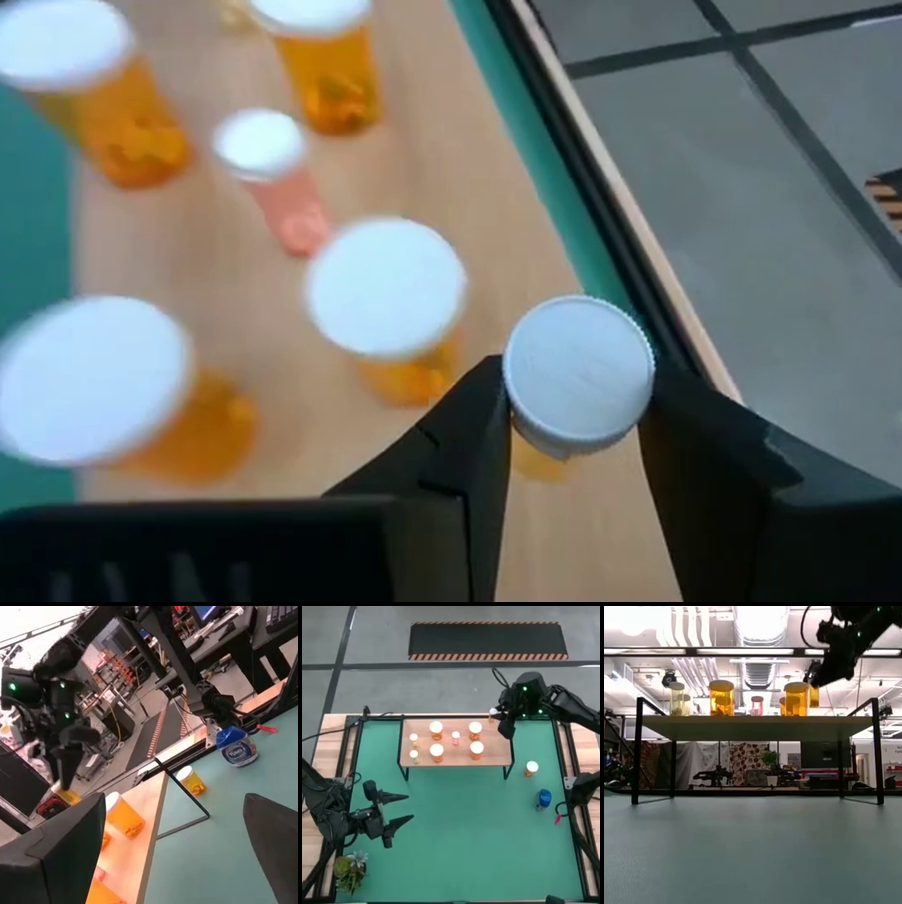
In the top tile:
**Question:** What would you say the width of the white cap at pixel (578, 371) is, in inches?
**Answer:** Approx. 1 in.

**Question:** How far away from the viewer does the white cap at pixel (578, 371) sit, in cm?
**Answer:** Approx. 9 cm.

